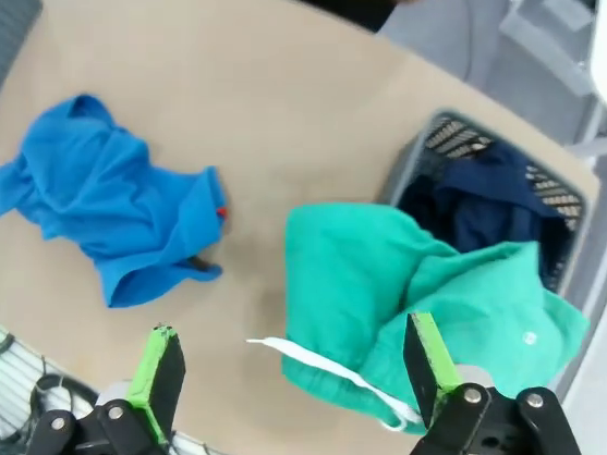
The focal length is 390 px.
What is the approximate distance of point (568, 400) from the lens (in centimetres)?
130.6

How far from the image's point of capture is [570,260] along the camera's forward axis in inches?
14.67

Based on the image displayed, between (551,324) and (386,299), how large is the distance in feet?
0.508

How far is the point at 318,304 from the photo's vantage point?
1.103ft

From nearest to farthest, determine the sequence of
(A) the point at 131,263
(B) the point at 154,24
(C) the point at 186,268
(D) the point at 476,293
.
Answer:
(D) the point at 476,293 < (A) the point at 131,263 < (C) the point at 186,268 < (B) the point at 154,24

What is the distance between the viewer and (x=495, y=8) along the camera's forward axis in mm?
1386

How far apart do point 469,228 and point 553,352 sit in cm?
14.1

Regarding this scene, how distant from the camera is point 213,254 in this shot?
18.97 inches

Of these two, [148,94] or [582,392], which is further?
[582,392]

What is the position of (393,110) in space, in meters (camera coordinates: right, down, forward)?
(0.115, -0.150, 0.484)

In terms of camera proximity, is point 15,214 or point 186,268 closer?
point 186,268

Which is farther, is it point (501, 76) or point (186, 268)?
point (501, 76)

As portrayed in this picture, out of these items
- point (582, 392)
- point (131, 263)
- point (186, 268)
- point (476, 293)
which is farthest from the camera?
point (582, 392)

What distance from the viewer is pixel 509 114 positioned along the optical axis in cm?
49.0

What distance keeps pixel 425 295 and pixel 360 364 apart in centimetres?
8.6

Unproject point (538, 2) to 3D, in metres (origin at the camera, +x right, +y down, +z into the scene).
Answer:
(1.038, -1.012, 1.341)

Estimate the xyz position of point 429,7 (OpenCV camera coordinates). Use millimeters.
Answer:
(504, -890, 1373)

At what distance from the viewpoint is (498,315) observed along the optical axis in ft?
0.915

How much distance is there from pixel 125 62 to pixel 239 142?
0.201 metres

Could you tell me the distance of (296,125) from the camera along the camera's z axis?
0.480m

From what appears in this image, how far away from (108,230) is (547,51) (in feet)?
5.560

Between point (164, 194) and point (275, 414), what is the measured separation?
0.317 m

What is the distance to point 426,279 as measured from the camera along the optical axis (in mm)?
339
